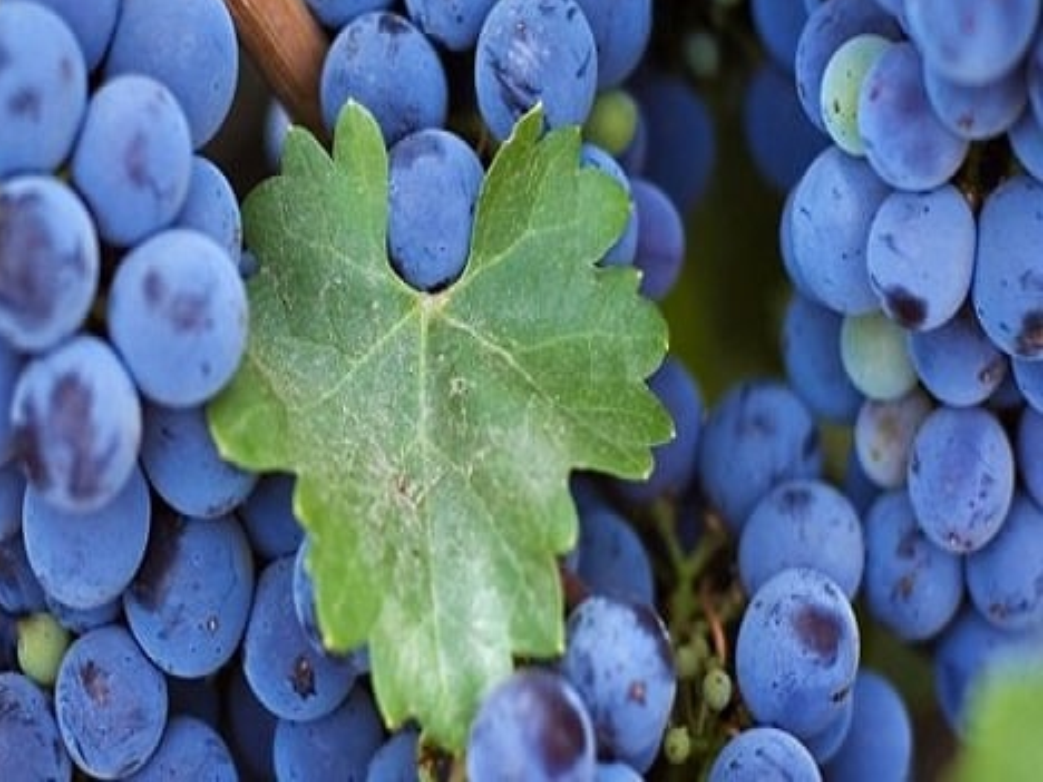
Prompt: Depth reading at the green grape leaf located at (442, 404)? Spell it out.
Response: Thirteen inches.

Prompt: How far off is the spot at pixel (145, 101) from whoever took this picture? Spell it out.
Response: Twelve inches.

Prompt: what is distance of the spot at pixel (585, 337) to the camera
Spell it out.
Response: Fourteen inches.

Prompt: The spot at pixel (881, 199) — depth? Spell it out.
Response: Fourteen inches.

